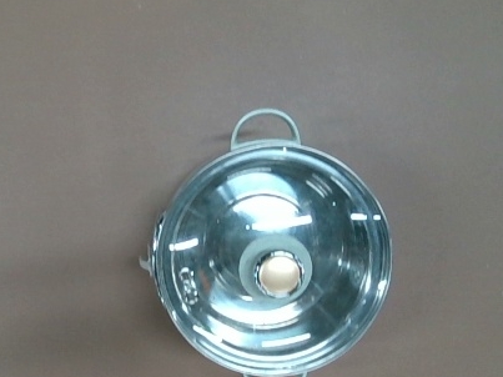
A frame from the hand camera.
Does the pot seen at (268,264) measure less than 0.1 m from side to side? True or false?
False.
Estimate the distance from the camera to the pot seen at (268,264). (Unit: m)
0.442 m.
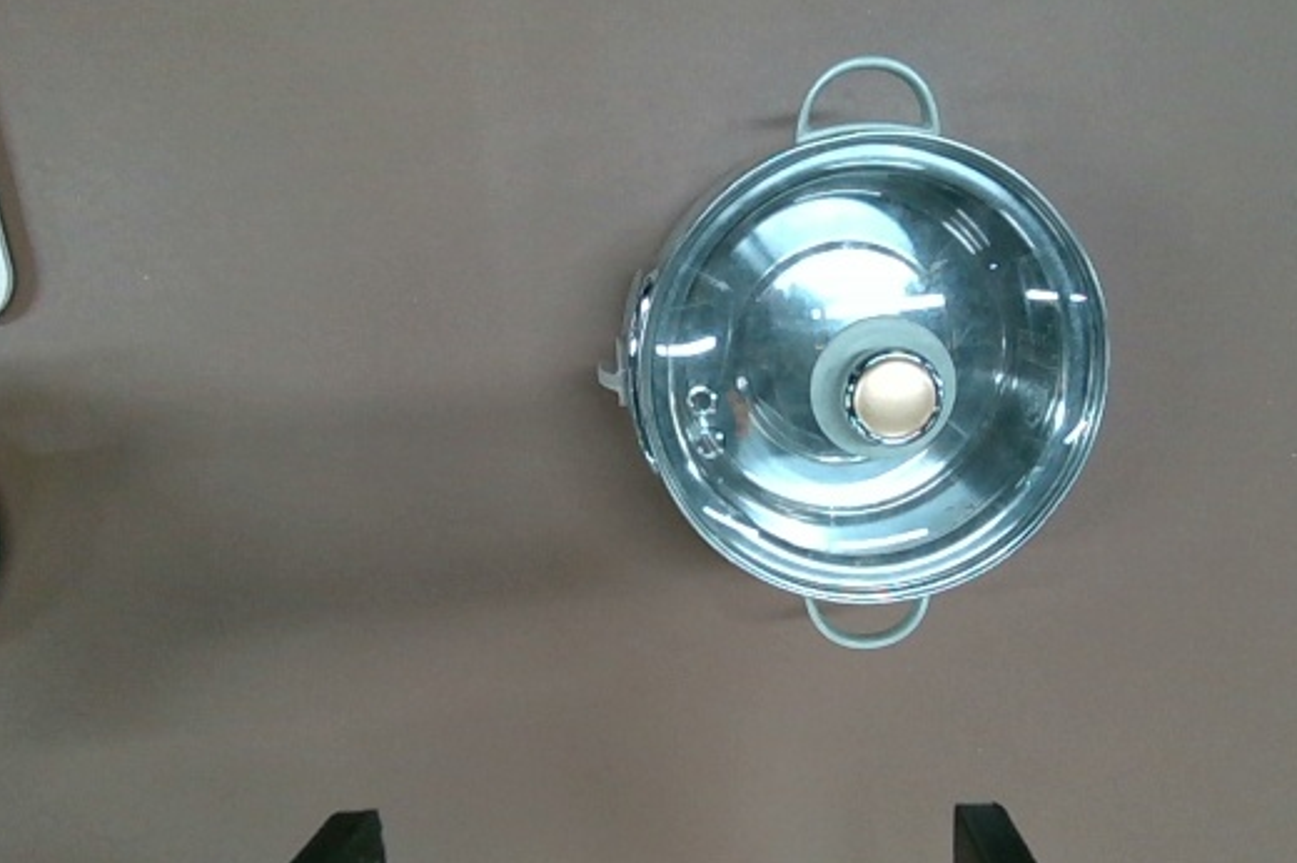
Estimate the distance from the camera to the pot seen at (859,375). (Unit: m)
0.438 m.
